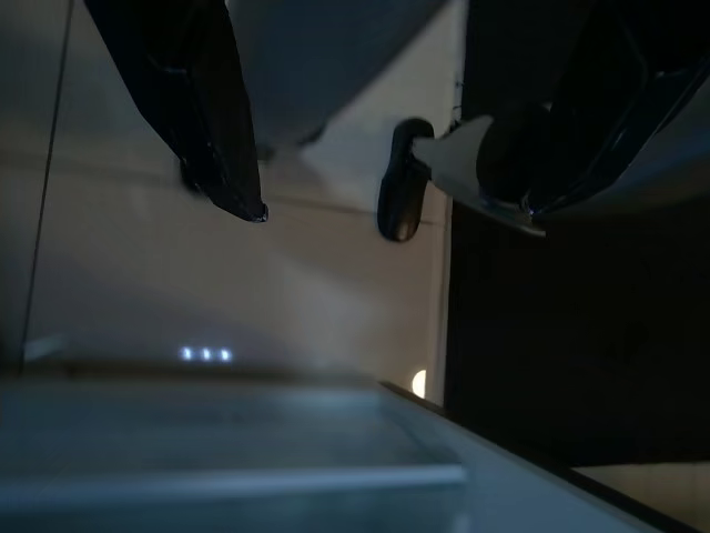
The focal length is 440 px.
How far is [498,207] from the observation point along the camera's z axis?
40.7 cm

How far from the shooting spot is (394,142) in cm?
67.9

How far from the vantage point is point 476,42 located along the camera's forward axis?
0.713 metres

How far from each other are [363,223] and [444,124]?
0.212m

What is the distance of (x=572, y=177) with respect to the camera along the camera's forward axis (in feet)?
0.293

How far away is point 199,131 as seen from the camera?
0.077 meters

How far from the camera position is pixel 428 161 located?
56.5cm

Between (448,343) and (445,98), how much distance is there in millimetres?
398

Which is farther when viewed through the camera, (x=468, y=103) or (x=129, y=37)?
(x=468, y=103)

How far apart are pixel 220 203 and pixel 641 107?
83mm

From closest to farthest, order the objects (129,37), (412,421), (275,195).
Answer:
(129,37) < (412,421) < (275,195)

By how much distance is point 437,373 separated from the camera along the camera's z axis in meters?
0.711

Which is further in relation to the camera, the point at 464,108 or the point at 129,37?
the point at 464,108

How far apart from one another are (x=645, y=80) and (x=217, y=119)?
0.071 meters

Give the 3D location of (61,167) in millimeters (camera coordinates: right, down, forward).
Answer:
(-361, -132, 536)

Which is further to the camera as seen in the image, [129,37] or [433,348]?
[433,348]

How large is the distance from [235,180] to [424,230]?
2.083 ft

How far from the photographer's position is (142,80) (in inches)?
2.75

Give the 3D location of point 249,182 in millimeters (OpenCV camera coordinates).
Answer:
(-24, -21, 101)

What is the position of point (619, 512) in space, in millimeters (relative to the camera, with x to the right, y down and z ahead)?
(131, 118, 215)

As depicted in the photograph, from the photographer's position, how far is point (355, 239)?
67.2 cm

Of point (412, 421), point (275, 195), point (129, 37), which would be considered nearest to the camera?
point (129, 37)

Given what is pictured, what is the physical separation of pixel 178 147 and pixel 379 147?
630 millimetres
